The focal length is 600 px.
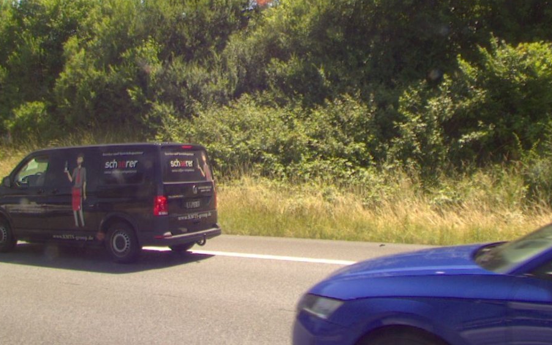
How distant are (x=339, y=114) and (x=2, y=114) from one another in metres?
18.6

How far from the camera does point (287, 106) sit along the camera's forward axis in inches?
864

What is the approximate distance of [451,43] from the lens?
2305cm

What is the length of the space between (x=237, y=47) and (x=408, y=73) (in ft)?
25.7

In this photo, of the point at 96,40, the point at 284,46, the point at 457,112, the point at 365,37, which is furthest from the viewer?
the point at 96,40

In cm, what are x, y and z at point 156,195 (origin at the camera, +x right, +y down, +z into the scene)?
(-189, 35, 934)

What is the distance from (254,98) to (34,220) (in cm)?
1489

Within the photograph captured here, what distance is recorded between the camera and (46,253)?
10688mm

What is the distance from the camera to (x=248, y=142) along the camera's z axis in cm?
1953

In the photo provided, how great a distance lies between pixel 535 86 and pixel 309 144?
6.70 metres

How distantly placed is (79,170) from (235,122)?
11972 millimetres

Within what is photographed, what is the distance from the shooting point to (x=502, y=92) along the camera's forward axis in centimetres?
1800

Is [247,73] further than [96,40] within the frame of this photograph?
No

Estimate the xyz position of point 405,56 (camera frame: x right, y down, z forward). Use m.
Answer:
(4.75, -4.17, 23.02)

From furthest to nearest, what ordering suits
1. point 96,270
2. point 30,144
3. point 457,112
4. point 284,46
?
point 30,144 → point 284,46 → point 457,112 → point 96,270

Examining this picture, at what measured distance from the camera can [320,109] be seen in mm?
21327

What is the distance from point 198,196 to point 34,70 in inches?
1023

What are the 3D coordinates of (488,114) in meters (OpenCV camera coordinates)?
(5.89, -1.58, 17.60)

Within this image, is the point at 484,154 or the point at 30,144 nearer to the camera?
the point at 484,154

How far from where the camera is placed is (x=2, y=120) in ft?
95.8

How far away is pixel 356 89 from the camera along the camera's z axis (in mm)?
21464

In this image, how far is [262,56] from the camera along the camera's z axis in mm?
26291

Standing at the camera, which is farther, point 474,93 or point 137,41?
point 137,41
